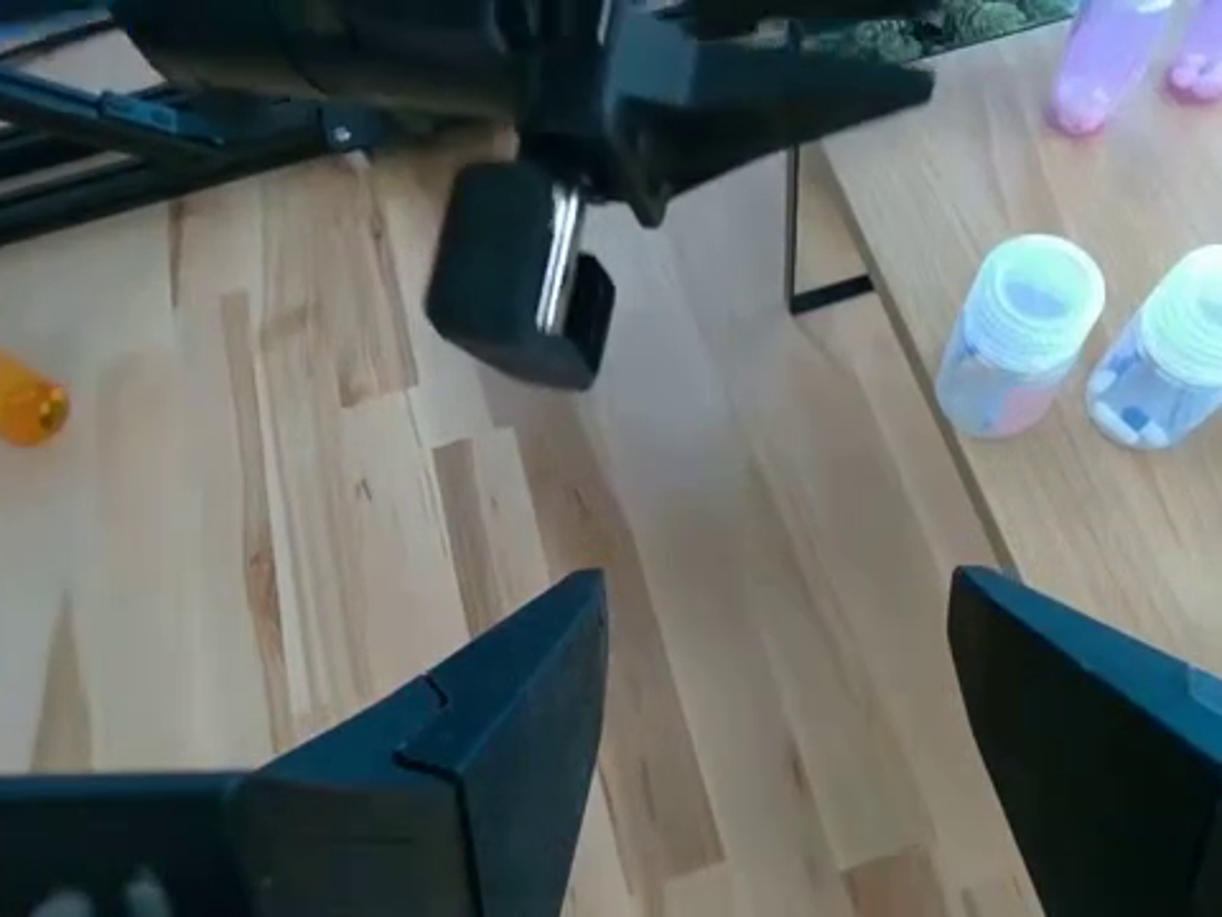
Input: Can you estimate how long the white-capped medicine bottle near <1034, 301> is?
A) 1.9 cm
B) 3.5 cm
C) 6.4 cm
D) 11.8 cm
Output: C
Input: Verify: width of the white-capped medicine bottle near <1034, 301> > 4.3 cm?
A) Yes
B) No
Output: B
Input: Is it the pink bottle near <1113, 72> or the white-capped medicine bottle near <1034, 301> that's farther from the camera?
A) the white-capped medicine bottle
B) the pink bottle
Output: B
